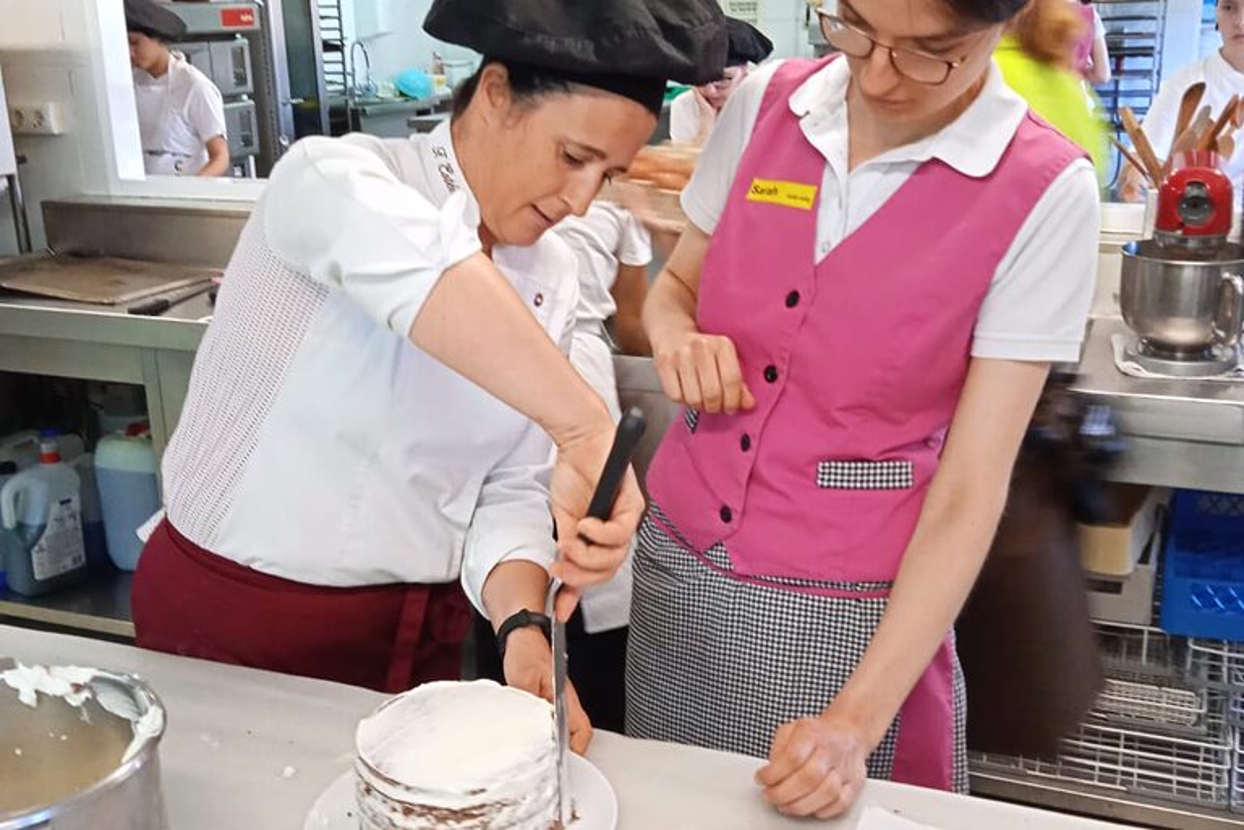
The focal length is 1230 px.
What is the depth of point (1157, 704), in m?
2.18
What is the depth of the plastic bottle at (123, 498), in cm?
277.0
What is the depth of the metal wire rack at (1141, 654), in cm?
221.3
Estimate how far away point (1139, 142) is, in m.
2.20
